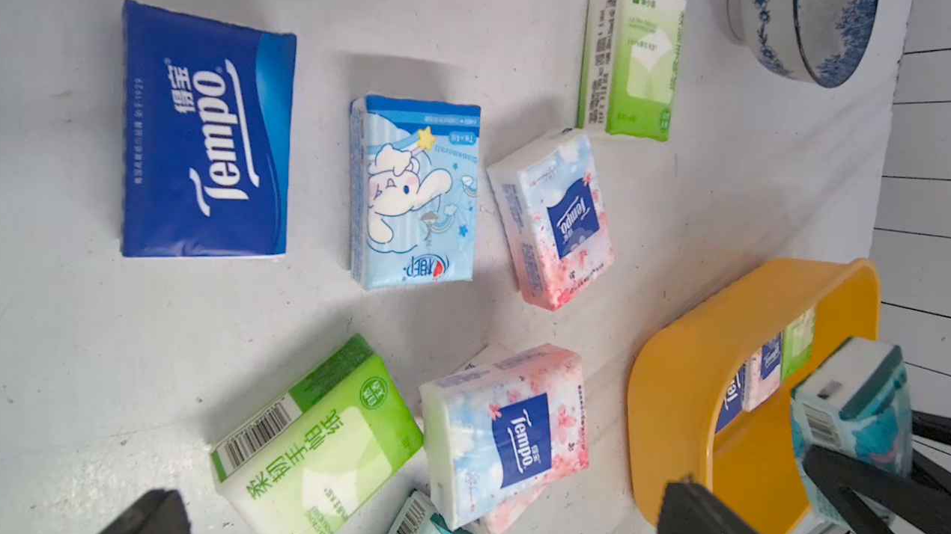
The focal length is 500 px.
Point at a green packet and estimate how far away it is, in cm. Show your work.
Pixel: (317, 451)
Endpoints: (277, 397), (365, 501)
Apparent span = √((365 - 277)² + (501 - 397)²) = 136 px
Actual span ≈ 5.4 cm
Depth = focal length × actual span / apparent span = 500 × 5.4 / 136 = 19.9 cm
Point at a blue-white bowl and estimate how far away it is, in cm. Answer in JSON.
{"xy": [821, 27], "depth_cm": 34.6}
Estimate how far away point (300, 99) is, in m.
0.20
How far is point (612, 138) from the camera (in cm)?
30.3
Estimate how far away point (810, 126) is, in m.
0.43
